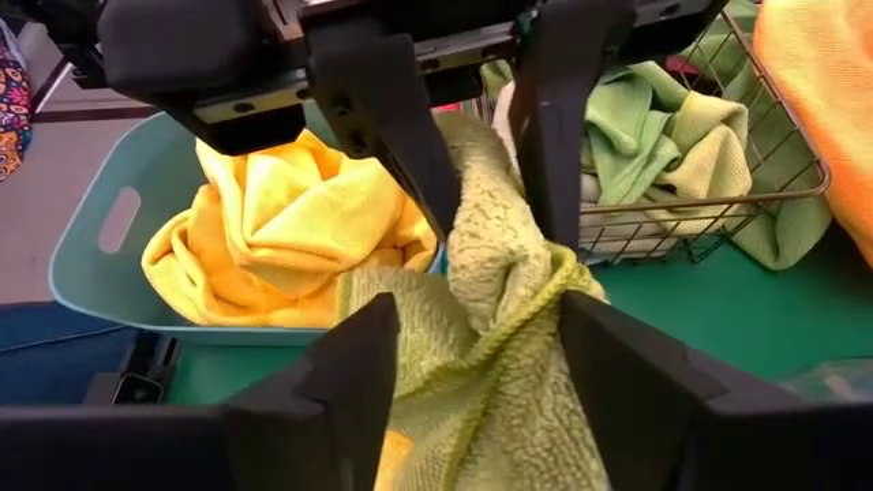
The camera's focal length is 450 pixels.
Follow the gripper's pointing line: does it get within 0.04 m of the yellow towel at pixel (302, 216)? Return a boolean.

false

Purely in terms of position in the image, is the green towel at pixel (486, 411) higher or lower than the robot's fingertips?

lower

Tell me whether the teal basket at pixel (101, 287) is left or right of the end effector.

left

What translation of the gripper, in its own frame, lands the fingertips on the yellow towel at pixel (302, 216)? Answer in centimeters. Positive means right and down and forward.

[-9.4, 2.7, 17.2]

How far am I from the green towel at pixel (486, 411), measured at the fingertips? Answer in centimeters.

2.6

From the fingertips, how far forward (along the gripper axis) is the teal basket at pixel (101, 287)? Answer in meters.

0.189

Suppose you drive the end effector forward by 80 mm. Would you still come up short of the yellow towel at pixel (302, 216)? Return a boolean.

true

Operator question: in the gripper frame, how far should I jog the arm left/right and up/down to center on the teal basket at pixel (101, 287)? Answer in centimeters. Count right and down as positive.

[-25.0, 8.5]

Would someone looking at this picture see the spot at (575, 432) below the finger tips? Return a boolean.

true

